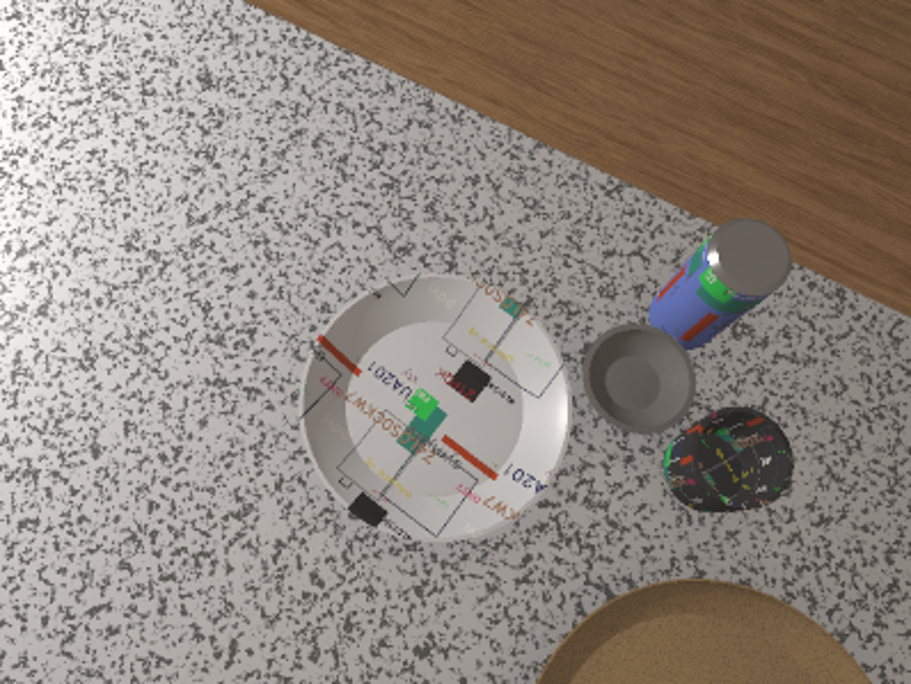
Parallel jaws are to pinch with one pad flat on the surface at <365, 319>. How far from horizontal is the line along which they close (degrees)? 58°.
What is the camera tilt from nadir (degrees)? 17°.
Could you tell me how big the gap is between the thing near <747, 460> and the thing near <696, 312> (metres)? 0.06 metres.
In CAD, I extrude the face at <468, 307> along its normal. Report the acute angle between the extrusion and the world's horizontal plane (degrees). 59°.
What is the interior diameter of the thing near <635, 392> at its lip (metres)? 0.07 metres.
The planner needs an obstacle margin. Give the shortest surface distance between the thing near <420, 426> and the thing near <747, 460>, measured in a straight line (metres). 0.07 metres.
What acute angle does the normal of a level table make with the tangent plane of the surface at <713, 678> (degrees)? 90°.
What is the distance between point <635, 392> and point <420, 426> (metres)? 0.16 metres.
